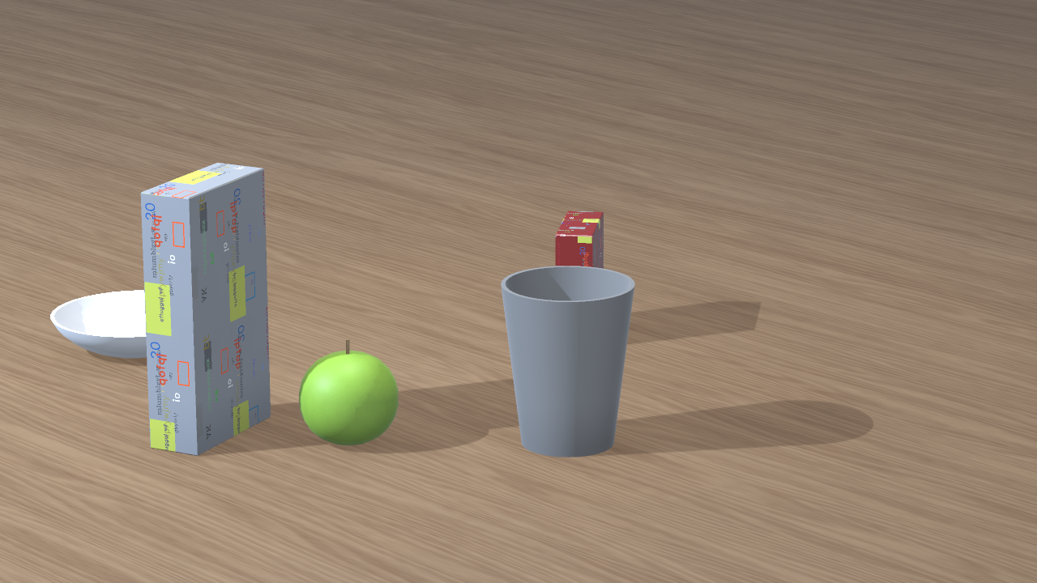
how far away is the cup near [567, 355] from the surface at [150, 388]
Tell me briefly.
I'd say 0.29 m.
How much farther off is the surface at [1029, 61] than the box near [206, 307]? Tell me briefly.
It's 1.28 m deeper.
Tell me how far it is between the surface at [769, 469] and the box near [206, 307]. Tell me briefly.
I get 0.39 m.
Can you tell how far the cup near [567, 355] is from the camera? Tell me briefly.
2.09 m, roughly.
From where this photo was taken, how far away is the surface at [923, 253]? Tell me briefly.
About 2.63 m from the camera.
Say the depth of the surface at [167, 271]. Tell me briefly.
Looks like 2.10 m.
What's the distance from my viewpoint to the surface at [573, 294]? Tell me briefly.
2.17 m from the camera.
